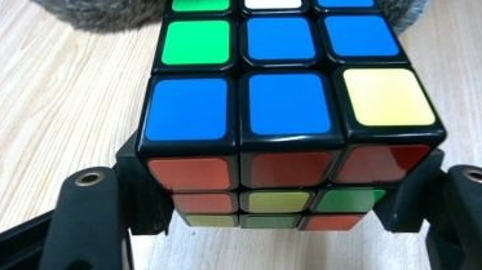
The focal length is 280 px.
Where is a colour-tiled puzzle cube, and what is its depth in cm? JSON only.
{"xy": [291, 124], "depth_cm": 6.1}
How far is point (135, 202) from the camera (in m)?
0.078
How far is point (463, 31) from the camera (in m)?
0.184
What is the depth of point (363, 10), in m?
0.077
